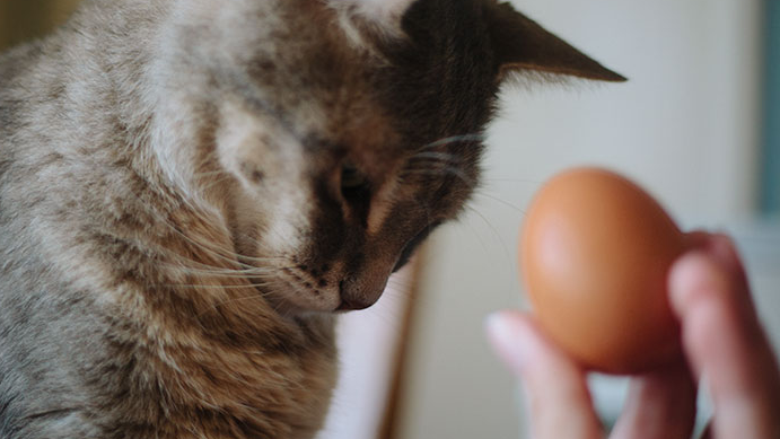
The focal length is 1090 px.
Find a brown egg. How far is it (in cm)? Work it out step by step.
Position in the image: (601, 270)
Edges: (571, 170), (632, 371)
Apparent span = √((632 - 571)² + (371 - 170)²) = 210 px
Actual span ≈ 5.2 cm
Depth = focal length · actual span / apparent span = 1090 · 5.2 / 210 = 27.0 cm
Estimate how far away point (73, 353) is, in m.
0.26
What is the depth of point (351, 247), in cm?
28.3
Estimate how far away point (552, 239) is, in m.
0.28
